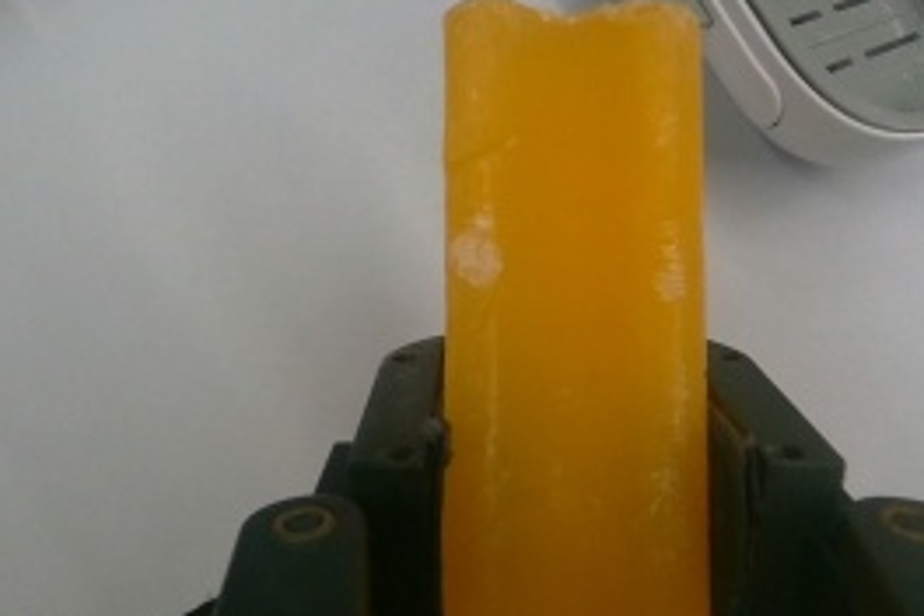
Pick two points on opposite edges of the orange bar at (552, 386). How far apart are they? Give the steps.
Actual span: about 2.9 cm
Opposite edges: (446, 386), (705, 386)
Span in pixels = 705 - 446 = 259 px
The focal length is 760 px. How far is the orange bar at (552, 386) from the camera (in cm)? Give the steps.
Depth = focal length * actual span / span in pixels = 760 * 2.9 / 259 = 8.5 cm
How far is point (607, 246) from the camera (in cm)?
8.2
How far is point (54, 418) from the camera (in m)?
0.219
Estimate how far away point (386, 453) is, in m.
0.077
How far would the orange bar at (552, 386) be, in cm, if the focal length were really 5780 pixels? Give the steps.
Depth = focal length * actual span / span in pixels = 5780 * 2.9 / 259 = 64.7 cm
